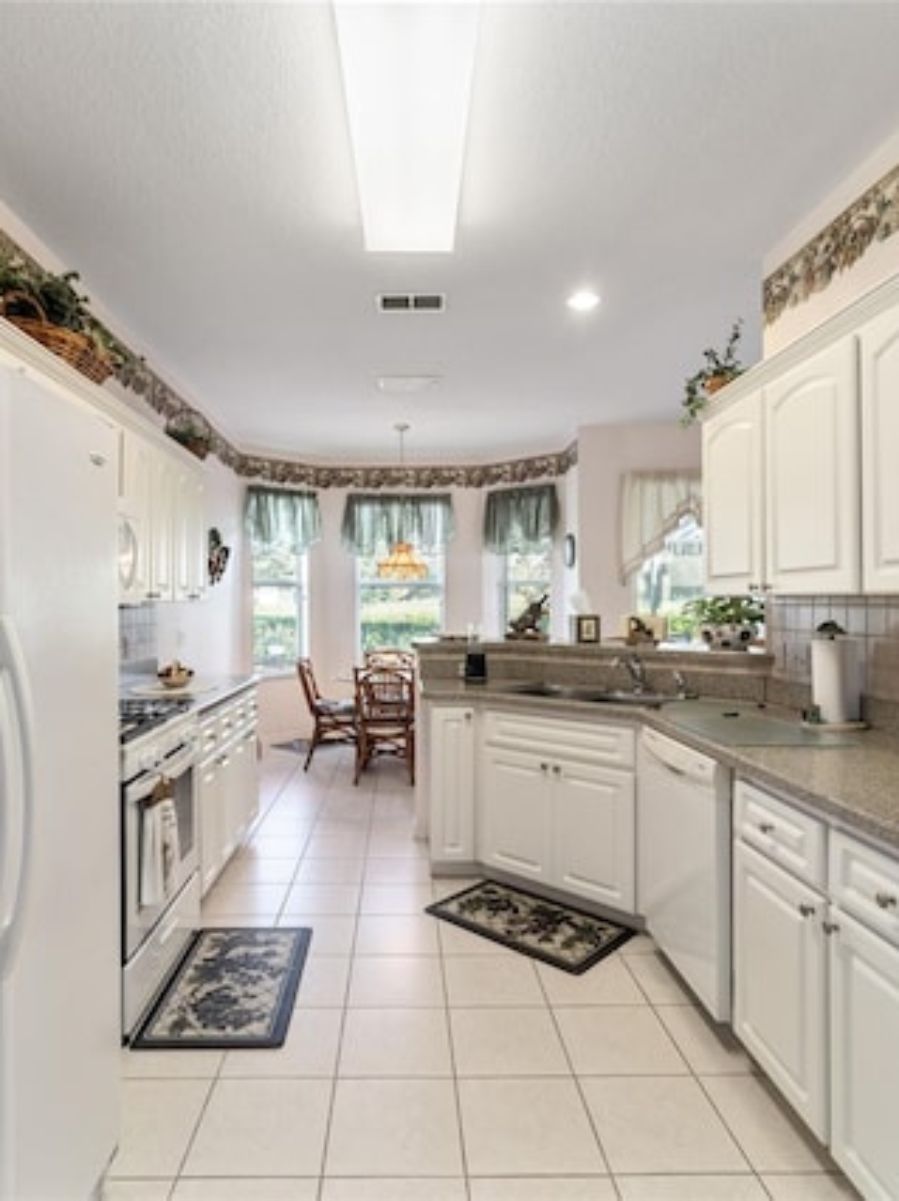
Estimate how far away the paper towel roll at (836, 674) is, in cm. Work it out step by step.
Opposite edges: (835, 635), (837, 725)
Actual span ~ 28.7 cm
Apparent span = sqrt((837 - 835)**2 + (725 - 635)**2) = 90 px
Focal length ~ 680 px
Depth = focal length * actual span / apparent span = 680 * 28.7 / 90 = 216.8 cm
